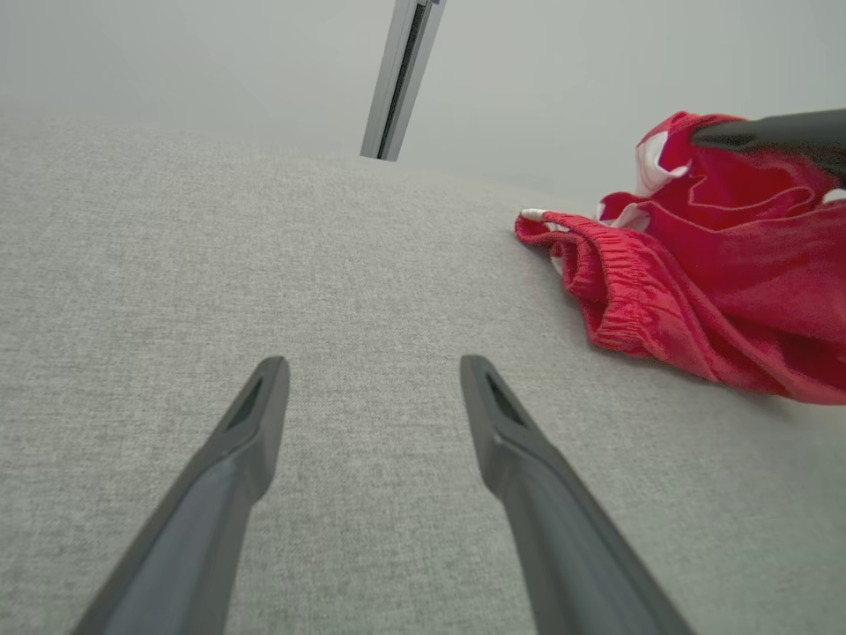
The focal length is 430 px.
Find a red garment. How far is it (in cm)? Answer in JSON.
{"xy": [750, 292], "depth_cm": 21.7}
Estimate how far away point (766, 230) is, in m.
0.206
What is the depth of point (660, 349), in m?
0.226
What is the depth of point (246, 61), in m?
0.590
